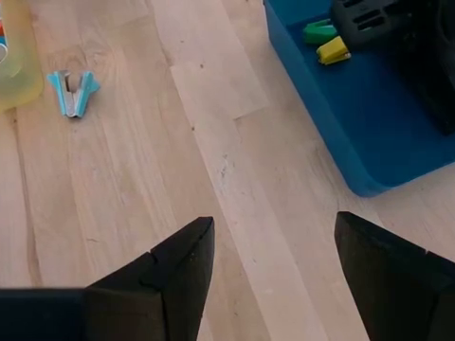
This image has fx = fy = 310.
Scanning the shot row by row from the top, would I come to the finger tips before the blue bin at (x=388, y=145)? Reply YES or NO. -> NO.
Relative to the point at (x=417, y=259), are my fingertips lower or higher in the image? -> Higher.
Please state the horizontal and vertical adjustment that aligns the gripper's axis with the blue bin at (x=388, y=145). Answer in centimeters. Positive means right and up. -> 14.2, -3.3
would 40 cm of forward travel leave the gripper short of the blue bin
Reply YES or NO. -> NO.
